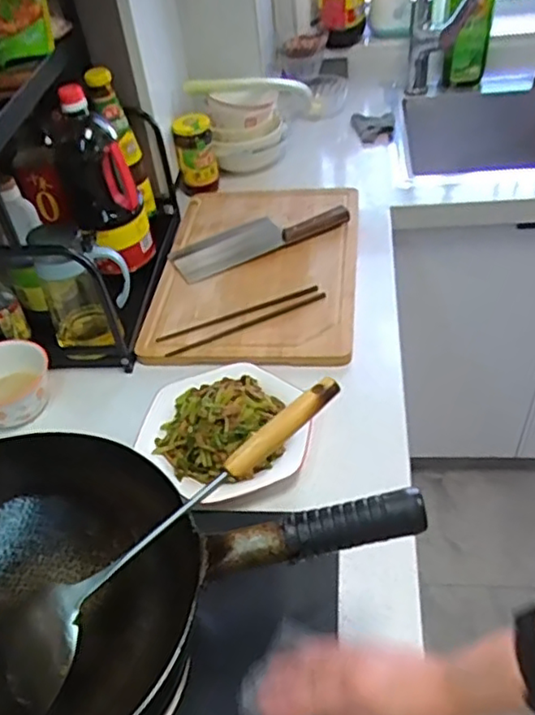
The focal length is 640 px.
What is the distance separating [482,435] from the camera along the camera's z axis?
1.541 metres

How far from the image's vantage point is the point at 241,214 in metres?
1.119

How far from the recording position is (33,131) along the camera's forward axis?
0.951m

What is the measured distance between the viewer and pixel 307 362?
83.5cm

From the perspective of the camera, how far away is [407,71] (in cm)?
138.4

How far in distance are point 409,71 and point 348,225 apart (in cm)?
51.1

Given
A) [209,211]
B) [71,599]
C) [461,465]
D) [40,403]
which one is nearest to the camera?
[71,599]

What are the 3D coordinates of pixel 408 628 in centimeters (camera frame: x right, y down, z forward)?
(13.2, 25.3, 57.3)

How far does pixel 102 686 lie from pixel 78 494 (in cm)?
17.5

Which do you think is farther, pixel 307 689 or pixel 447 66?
pixel 447 66

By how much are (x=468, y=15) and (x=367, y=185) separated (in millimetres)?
361

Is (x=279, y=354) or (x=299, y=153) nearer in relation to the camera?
(x=279, y=354)

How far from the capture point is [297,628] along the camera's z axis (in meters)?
0.562

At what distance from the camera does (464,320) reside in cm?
132.8

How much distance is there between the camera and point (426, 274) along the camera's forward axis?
1.225 m

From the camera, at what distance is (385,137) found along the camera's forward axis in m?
1.286

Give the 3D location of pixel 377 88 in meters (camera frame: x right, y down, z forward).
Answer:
(0.230, -0.557, 1.428)

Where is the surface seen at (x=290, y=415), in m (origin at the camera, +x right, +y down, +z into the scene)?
(0.019, 0.049, 0.527)

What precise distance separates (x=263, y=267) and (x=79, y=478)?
51.8 centimetres

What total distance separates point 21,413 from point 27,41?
477 millimetres

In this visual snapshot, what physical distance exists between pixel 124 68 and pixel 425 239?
1.826 ft

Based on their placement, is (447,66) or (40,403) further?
(447,66)

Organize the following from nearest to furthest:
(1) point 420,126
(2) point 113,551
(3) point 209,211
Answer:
(2) point 113,551 < (3) point 209,211 < (1) point 420,126
